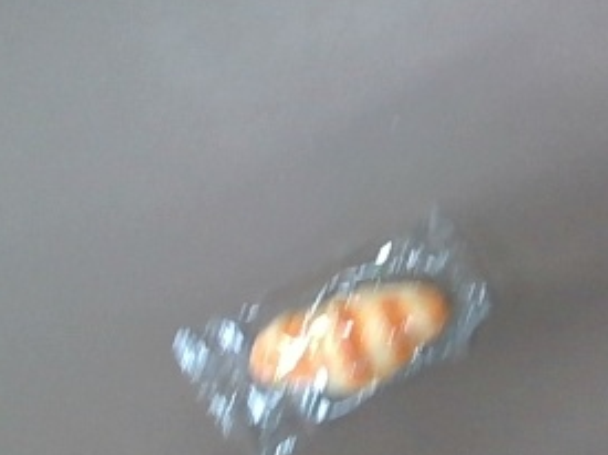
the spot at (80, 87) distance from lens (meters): 0.553
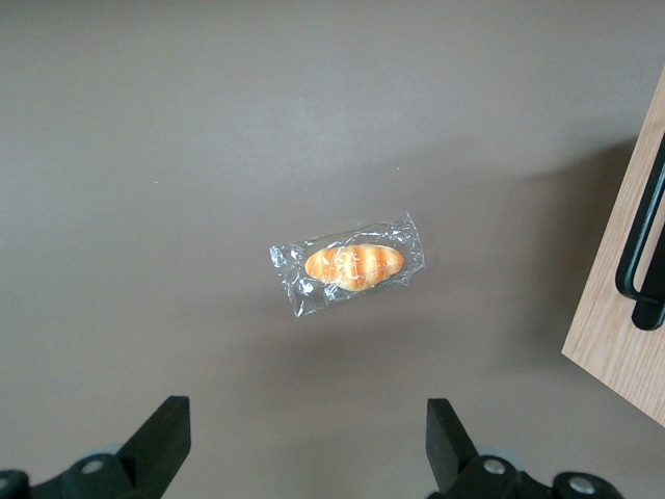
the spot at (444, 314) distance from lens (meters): 0.560
